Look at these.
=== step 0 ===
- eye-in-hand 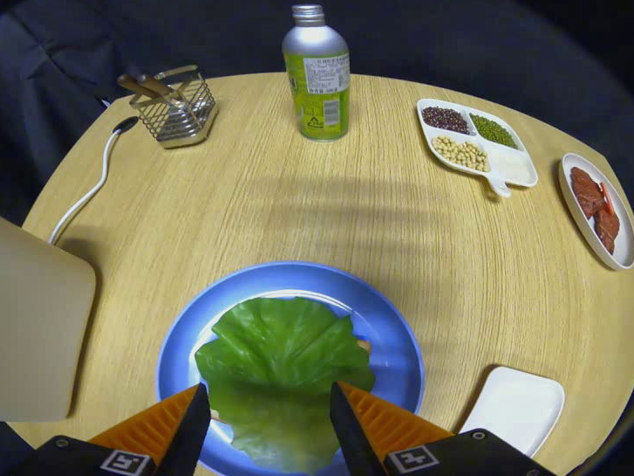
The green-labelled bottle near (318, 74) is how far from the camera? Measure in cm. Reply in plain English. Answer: In camera coordinates, the green-labelled bottle near (318, 74) has a depth of 23.3cm.
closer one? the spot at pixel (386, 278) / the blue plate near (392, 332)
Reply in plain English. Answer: The spot at pixel (386, 278) and the blue plate near (392, 332) differ in depth, and the closer of them is the blue plate near (392, 332).
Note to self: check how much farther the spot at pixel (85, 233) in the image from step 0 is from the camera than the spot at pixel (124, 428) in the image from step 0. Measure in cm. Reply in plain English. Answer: From the viewpoint, the spot at pixel (85, 233) in the image from step 0 is farther than the spot at pixel (124, 428) in the image from step 0 by approximately 22.4cm.
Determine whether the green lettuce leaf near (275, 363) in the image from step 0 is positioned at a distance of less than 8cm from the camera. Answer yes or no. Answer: no
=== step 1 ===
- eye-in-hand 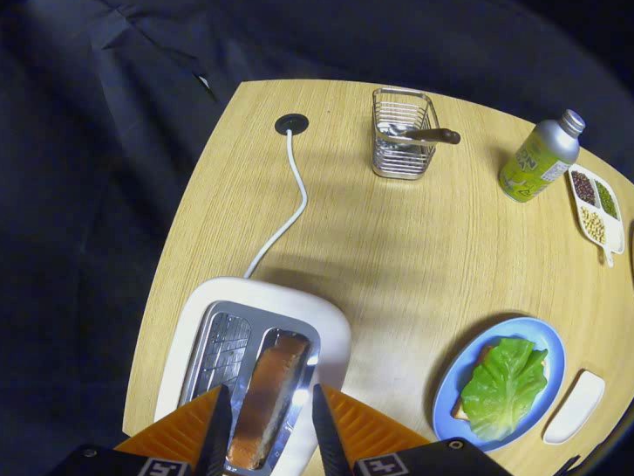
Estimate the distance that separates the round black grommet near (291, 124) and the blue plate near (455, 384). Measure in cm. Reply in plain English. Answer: The Euclidean distance from the round black grommet near (291, 124) to the blue plate near (455, 384) measures 49.7cm.
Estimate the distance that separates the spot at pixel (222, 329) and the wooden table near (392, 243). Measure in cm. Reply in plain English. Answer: distance from the spot at pixel (222, 329) to the wooden table near (392, 243) is roughly 24.7cm
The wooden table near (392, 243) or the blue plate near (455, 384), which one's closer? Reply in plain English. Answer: Of the blue plate near (455, 384) and the wooden table near (392, 243), nearest the camera position is the blue plate.
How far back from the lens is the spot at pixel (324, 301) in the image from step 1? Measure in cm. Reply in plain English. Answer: The photo places the spot at pixel (324, 301) in the image from step 1 at a depth of 18.2cm.
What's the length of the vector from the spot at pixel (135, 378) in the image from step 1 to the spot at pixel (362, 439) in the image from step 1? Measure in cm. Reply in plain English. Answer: The spot at pixel (135, 378) in the image from step 1 and the spot at pixel (362, 439) in the image from step 1 sit about 44.3cm from each other.
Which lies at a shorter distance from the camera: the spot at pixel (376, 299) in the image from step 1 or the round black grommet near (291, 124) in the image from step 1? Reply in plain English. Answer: For the spot at pixel (376, 299) in the image from step 1 versus the round black grommet near (291, 124) in the image from step 1, closer to the camera is the spot at pixel (376, 299) in the image from step 1.
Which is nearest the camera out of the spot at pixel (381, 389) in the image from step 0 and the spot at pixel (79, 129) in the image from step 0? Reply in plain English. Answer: Comparing the spot at pixel (381, 389) in the image from step 0 and the spot at pixel (79, 129) in the image from step 0, the smaller distance from the camera belongs to the spot at pixel (381, 389) in the image from step 0.
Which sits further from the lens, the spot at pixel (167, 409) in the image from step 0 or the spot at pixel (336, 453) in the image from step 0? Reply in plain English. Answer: Of the pair the spot at pixel (336, 453) in the image from step 0 and the spot at pixel (167, 409) in the image from step 0, the one farther out is the spot at pixel (336, 453) in the image from step 0.
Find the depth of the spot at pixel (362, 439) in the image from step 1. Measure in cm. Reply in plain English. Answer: Seen from the camera, the spot at pixel (362, 439) in the image from step 1 lies at a depth of 8.0cm.
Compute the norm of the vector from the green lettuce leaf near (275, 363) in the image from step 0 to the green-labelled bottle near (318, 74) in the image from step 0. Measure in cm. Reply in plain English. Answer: The straight-line distance between the green lettuce leaf near (275, 363) in the image from step 0 and the green-labelled bottle near (318, 74) in the image from step 0 is 28.9cm.
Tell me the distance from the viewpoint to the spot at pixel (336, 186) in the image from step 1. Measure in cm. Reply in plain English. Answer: The camera is separated from the spot at pixel (336, 186) in the image from step 1 by 40.0cm.
